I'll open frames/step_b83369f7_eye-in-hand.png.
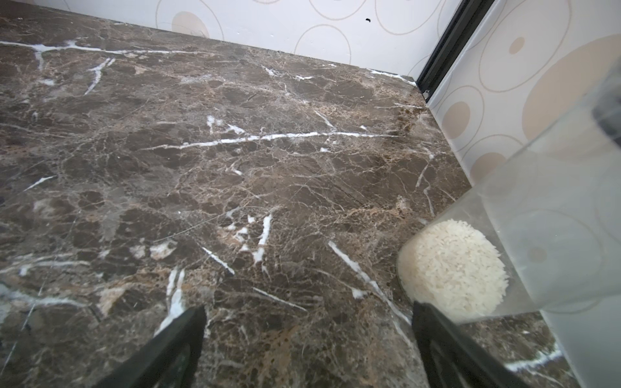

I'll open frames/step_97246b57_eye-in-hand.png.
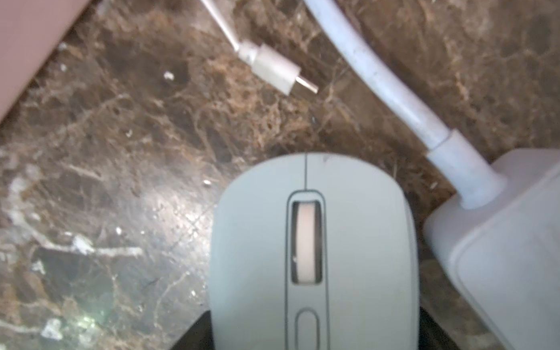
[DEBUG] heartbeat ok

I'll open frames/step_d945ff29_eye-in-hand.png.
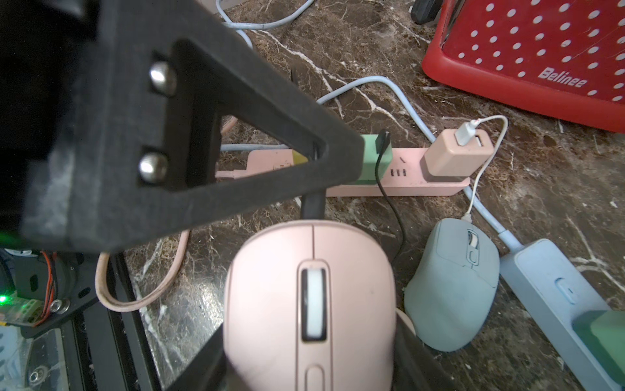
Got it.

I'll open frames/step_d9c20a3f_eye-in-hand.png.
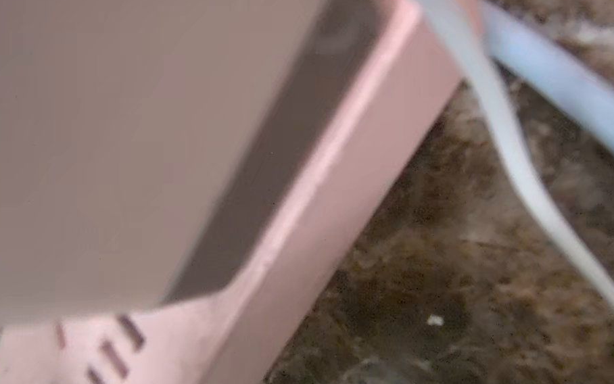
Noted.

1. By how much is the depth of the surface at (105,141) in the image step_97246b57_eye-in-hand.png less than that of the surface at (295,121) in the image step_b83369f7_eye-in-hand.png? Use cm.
15.4
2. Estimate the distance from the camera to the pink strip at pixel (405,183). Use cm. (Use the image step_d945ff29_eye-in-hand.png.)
22.1
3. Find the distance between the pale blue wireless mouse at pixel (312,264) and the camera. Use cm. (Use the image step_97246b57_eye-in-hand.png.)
6.7
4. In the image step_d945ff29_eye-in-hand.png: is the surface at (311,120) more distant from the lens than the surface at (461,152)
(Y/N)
N
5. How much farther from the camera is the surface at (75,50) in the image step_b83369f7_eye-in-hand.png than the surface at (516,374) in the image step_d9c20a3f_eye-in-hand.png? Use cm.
17.1
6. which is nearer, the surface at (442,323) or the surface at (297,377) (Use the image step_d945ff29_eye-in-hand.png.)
surface at (297,377)
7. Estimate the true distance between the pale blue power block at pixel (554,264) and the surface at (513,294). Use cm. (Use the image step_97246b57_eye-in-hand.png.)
1.1
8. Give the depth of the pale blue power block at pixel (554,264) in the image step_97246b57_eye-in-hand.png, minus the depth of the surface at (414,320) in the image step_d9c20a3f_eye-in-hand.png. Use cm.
-4.2
